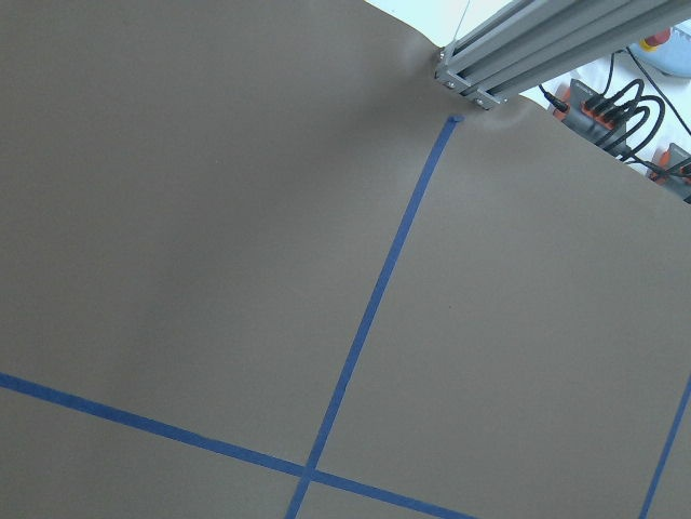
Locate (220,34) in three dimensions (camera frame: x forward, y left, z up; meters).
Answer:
(0.406, 0.101, 0.185)

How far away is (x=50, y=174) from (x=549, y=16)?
1.211 feet

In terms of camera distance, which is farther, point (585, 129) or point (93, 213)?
point (585, 129)

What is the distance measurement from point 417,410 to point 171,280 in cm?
25.1

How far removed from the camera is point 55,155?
1.231ft

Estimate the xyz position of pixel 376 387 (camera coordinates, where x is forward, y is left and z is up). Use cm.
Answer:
(45.9, -2.8, -11.4)

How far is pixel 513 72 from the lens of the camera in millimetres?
404

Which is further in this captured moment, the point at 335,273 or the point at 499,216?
the point at 499,216

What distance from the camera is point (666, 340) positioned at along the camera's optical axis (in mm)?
559

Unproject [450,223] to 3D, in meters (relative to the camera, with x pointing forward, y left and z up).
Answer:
(0.474, -0.099, 0.037)

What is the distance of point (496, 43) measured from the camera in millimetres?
375

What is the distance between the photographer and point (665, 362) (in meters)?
0.56

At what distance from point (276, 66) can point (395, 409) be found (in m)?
0.32

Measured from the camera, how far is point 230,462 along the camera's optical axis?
0.42 meters

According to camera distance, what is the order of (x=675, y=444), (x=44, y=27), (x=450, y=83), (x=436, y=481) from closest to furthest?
(x=44, y=27)
(x=450, y=83)
(x=436, y=481)
(x=675, y=444)

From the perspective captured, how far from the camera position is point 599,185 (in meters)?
0.52

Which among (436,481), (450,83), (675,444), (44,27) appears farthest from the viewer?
(675,444)

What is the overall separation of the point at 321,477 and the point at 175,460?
126 millimetres

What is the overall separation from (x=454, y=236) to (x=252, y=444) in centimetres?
26.1

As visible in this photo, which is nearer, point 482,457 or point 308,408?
point 308,408

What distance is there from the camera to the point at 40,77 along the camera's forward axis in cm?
37.0

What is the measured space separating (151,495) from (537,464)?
370 mm

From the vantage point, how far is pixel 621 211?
53.3cm
